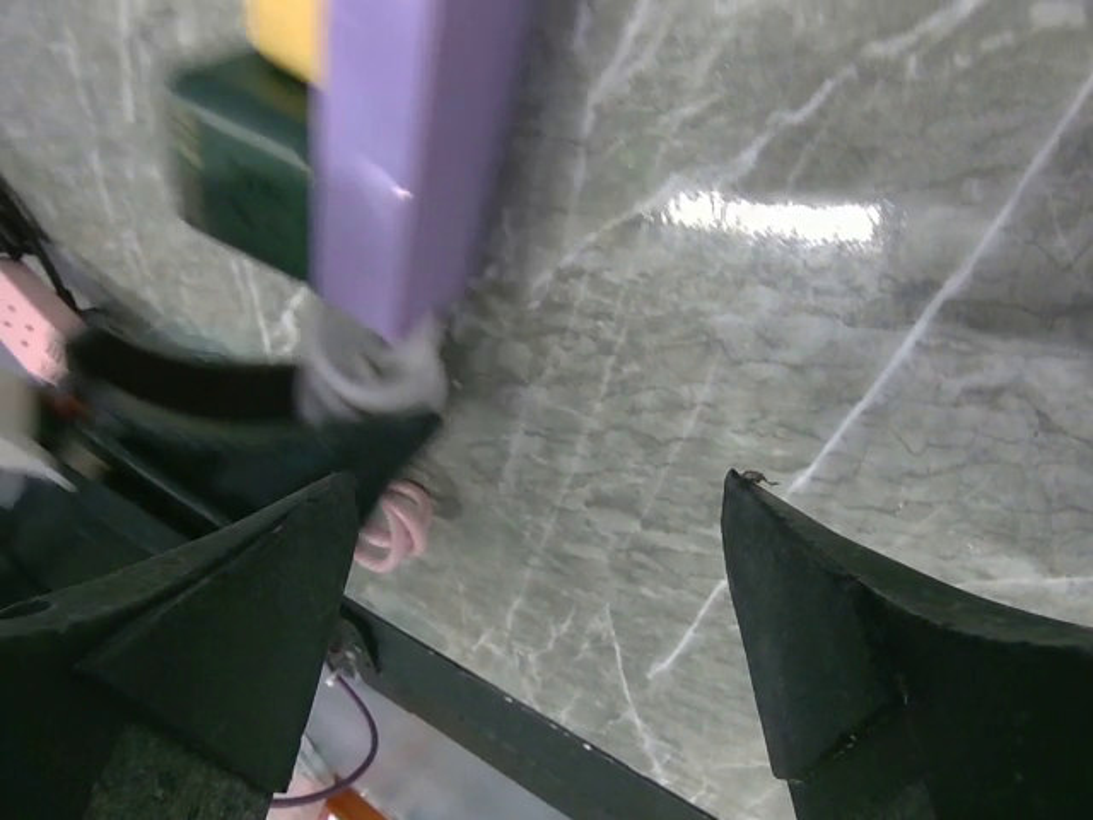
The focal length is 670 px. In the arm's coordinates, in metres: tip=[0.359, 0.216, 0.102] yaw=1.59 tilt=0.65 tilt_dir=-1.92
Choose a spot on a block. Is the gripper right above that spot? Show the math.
Block: pixel (410, 154)
Going straight down, the gripper lands at: (712, 323)
Offset right in the image ~ -0.065 m
Offset up in the image ~ 0.052 m
Image right, in the arm's axes = (cos(yaw), sin(yaw)) = (cos(1.59), sin(1.59)) = (-0.019, 1.000)
Image up, in the arm's axes = (-sin(yaw), cos(yaw)) = (-1.000, -0.019)
Move = offset right * image right + offset up * image up = -0.065 * (-0.019, 1.000) + 0.052 * (-1.000, -0.019) = (-0.051, -0.066) m
Goal = tip + move = (0.359, 0.216) + (-0.051, -0.066) = (0.308, 0.150) m
Length of the move = sqrt((-0.051)**2 + (-0.066)**2) = 0.083 m
Lined up (within 0.02 m)? 0.083 >= 0.02, so no
